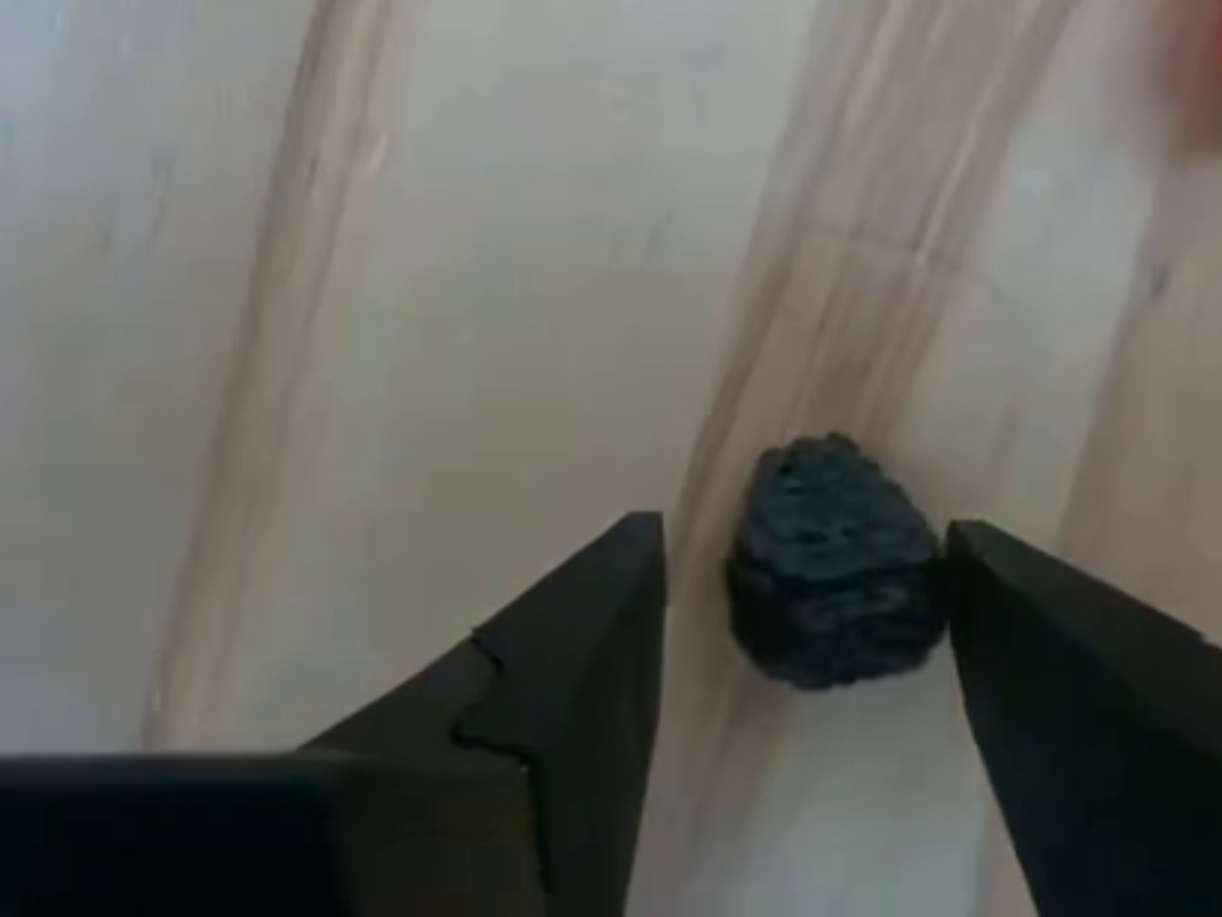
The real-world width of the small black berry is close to 2 cm.
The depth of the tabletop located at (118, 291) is 11 cm.
